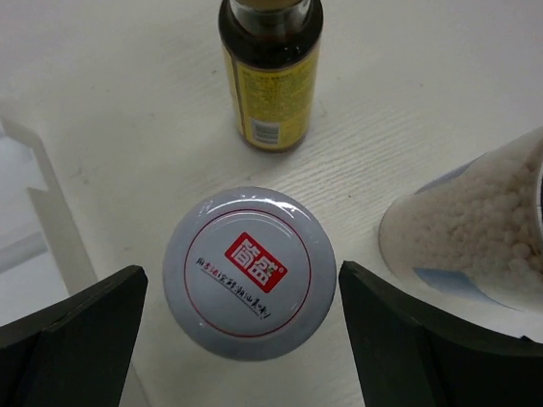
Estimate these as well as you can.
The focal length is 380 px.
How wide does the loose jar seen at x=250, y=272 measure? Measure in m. 0.058
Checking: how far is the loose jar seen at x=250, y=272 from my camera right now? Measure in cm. 12.3
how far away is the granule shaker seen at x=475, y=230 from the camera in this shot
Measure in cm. 12.0
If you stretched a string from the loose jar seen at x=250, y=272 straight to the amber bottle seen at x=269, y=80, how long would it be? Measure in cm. 7.1
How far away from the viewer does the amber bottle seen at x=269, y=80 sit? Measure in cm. 14.1
